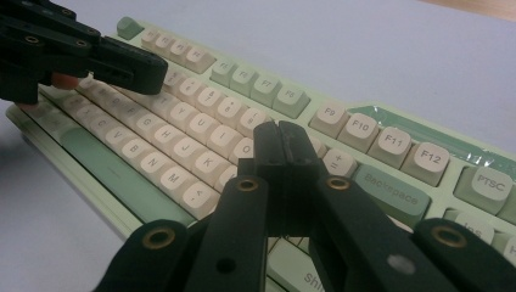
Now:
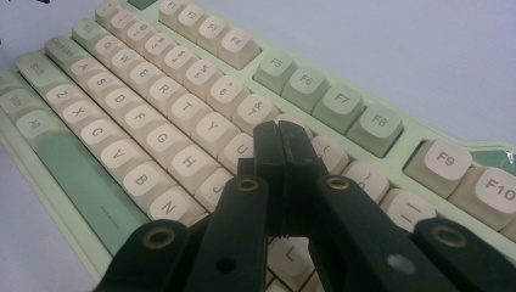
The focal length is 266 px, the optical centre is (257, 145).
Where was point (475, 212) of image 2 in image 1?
[348, 142]
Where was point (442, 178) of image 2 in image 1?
[327, 123]
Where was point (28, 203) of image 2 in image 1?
[52, 183]
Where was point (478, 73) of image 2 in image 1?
[381, 63]
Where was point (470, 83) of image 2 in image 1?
[375, 70]
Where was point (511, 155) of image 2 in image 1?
[376, 107]
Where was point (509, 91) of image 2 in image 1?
[401, 73]
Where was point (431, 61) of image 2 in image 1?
[348, 58]
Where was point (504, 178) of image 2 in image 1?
[362, 118]
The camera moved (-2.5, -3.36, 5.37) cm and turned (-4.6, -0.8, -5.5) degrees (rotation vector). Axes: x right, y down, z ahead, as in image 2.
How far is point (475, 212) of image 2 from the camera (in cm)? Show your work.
In image 1: (348, 142)
Lens distortion: small
With the camera's turn undone = (348, 142) rotated by (4.6, 0.8, 5.5) degrees = (353, 130)
Shift in x = 353 - 475 = -122 px
Pixels from centre = 353 - 257 = 96 px
Depth = (focal length · move right - pixels from centre · move ahead) / shift = (266 · (-2.5) - 96 · 5.37) / (-122) = (-665 - 515.52) / (-122) = -1180.52 / (-122) = 9.7 cm
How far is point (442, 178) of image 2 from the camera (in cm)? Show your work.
In image 1: (327, 123)
Lens distortion: small
With the camera's turn undone = (327, 123) rotated by (4.6, 0.8, 5.5) degrees = (334, 108)
Shift in x = 334 - 442 = -108 px
Pixels from centre = 334 - 257 = 77 px
Depth = (focal length · move right - pixels from centre · move ahead) / shift = (266 · (-2.5) - 77 · 5.37) / (-108) = (-665 - 413.49) / (-108) = -1078.49 / (-108) = 10.0 cm
